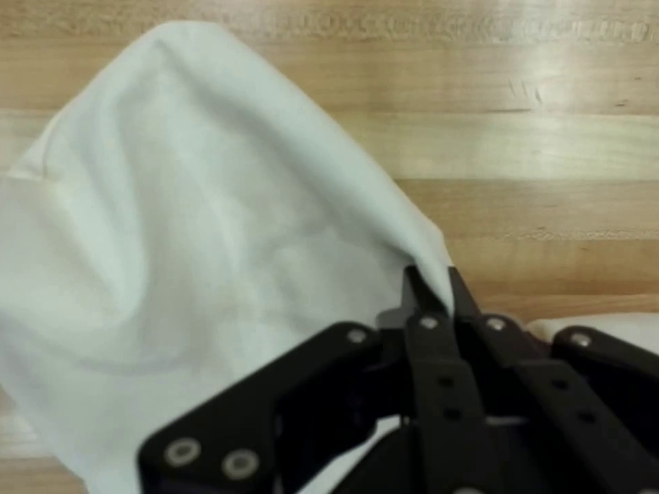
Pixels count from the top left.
**Question:** Is the white cloth located at (213, 274) out past 30 cm from the camera?
**Answer:** no

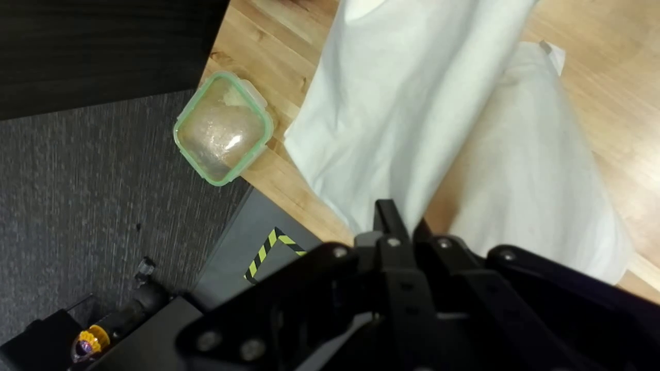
**Question:** Is the green-rimmed lidded container located at (224, 128) out past 130 cm from the camera?
**Answer:** no

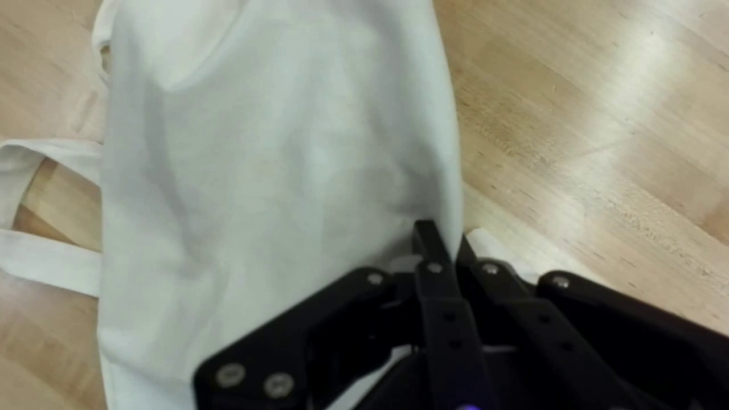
**Question:** Is the point at (508, 225) out past 40 cm from the camera?
**Answer:** no

